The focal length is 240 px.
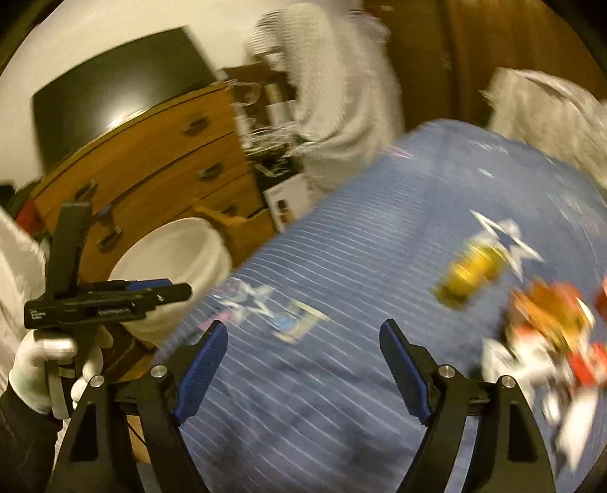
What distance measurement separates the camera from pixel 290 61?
40.99 inches

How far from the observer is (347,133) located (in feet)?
3.68

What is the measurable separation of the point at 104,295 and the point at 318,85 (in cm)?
126.8

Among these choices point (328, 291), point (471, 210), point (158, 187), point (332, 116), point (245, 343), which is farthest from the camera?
point (332, 116)

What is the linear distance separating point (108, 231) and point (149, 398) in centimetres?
75.1

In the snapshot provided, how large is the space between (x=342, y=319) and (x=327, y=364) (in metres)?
0.05

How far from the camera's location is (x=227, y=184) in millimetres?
839

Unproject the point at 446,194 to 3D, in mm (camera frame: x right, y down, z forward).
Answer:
(281, -106, 402)

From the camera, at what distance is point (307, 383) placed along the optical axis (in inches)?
7.21

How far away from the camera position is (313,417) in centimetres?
15.8

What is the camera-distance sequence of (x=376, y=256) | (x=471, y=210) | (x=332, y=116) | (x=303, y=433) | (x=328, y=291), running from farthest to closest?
(x=332, y=116), (x=471, y=210), (x=376, y=256), (x=328, y=291), (x=303, y=433)

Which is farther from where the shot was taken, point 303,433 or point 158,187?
point 158,187

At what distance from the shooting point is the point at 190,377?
0.07m

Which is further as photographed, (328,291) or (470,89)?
(470,89)

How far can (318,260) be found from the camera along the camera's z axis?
1.023ft

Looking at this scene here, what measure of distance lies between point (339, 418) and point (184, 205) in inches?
30.78

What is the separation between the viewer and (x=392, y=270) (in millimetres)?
283

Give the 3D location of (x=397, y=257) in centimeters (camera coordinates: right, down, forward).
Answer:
(12.5, 1.3, 29.9)

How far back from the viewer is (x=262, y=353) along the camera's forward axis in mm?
213

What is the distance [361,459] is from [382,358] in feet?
0.32

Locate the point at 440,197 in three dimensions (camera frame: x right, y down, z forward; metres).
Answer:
(0.261, -0.099, 0.397)

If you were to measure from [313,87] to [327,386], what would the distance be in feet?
4.17
